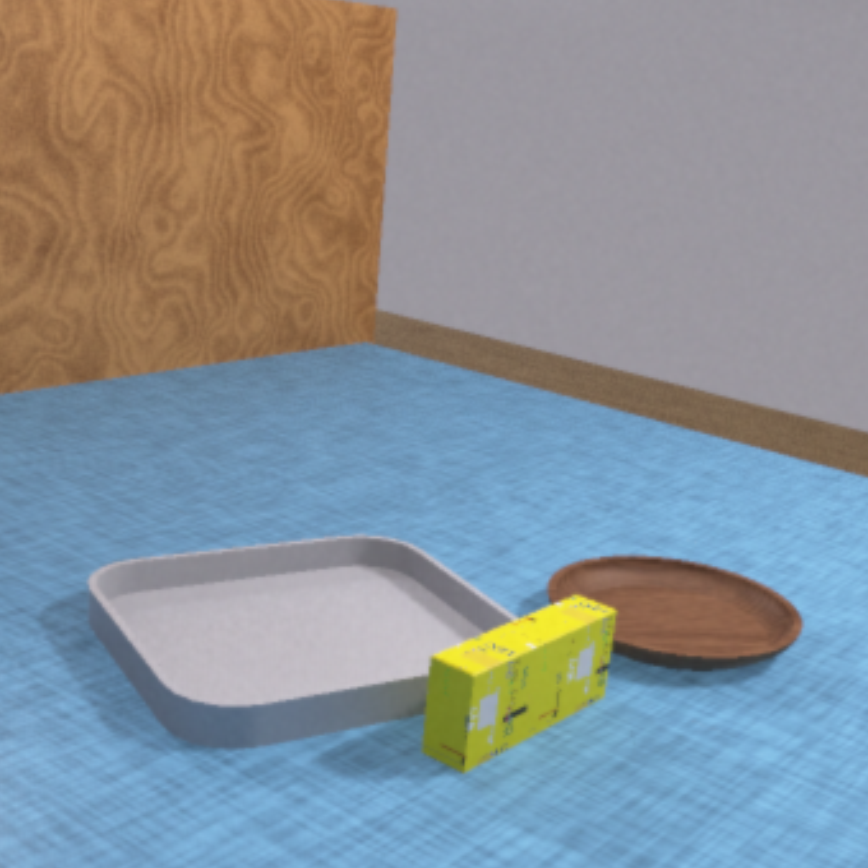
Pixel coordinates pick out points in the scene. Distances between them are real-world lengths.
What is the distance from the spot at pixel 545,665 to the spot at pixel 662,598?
0.191 metres
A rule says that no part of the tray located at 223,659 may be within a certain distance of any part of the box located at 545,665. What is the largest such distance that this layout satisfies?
0.007 metres
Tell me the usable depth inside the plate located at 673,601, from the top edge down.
0.013 metres
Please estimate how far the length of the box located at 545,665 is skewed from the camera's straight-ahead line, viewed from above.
40 deg
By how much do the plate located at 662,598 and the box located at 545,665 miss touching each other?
0.029 metres
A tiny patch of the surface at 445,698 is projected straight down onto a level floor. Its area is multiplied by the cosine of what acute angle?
90 deg
